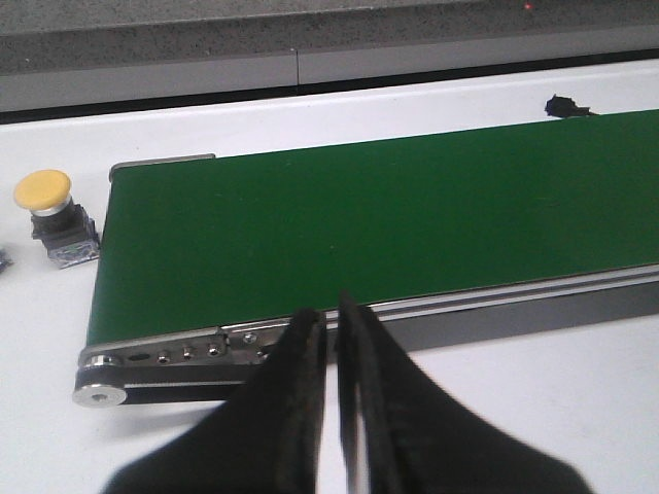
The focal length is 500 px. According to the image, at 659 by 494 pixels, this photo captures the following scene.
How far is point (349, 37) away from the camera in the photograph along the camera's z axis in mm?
518

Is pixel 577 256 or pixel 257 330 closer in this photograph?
pixel 257 330

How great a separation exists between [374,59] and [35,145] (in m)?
0.358

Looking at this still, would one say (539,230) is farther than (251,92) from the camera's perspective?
No

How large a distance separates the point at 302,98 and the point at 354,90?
0.202ft

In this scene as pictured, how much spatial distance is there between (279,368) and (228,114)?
48.6 cm

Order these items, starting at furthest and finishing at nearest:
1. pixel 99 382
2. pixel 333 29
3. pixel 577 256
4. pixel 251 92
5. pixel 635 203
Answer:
pixel 251 92
pixel 333 29
pixel 635 203
pixel 577 256
pixel 99 382

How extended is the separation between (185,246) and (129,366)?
0.086 meters

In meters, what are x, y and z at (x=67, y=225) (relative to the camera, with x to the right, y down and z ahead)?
(-0.198, 0.001, 0.384)

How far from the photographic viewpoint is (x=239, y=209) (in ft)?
1.182

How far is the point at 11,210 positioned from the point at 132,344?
247 millimetres

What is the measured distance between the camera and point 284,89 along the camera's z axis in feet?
1.848

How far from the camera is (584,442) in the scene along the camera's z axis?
32.1 cm

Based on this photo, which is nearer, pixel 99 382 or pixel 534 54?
pixel 99 382

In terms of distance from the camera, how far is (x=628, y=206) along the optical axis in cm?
36.1

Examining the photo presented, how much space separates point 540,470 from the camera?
5.8 cm

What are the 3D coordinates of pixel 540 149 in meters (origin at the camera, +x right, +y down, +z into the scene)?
(0.166, -0.059, 0.401)

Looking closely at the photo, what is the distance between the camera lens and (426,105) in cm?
55.4

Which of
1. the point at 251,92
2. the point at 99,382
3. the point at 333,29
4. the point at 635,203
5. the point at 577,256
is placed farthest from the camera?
the point at 251,92

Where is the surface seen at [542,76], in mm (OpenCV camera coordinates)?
(245, -171, 589)

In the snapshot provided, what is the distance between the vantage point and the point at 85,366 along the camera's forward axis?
28.1cm

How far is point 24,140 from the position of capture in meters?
0.512

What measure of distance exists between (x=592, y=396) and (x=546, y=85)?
367 mm
